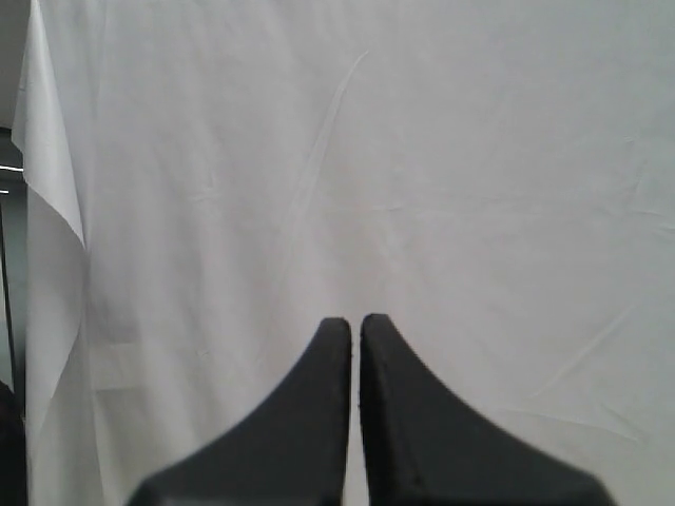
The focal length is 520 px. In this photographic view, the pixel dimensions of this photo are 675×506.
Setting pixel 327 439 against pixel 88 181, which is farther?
pixel 88 181

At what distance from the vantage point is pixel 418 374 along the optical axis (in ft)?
0.29

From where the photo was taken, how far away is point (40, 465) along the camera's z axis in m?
0.88

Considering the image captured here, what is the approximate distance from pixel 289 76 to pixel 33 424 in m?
0.69

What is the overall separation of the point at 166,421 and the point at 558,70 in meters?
0.76

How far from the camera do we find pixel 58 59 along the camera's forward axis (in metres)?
0.89

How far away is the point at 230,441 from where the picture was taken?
0.07 metres

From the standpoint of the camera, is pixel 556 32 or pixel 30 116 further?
pixel 30 116

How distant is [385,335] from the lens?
105 millimetres

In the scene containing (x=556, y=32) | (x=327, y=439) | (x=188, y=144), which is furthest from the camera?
(x=188, y=144)

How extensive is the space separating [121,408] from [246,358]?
238mm

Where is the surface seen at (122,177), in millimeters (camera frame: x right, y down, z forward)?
(-347, -88, 851)

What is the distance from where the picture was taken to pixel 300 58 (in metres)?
0.77

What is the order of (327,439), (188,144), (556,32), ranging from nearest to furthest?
(327,439) < (556,32) < (188,144)

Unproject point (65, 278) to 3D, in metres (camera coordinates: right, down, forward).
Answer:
(-0.428, 0.074, 0.829)

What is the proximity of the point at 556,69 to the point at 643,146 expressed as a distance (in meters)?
0.14

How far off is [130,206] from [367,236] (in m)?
0.40

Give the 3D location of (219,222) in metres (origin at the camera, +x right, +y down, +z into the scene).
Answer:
(-0.180, -0.014, 0.802)

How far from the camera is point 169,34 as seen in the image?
84.8 centimetres

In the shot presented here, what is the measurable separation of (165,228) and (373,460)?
2.596 ft

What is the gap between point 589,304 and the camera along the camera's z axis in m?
0.64

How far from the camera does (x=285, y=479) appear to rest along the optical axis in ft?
0.18

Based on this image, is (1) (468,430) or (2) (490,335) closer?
(1) (468,430)
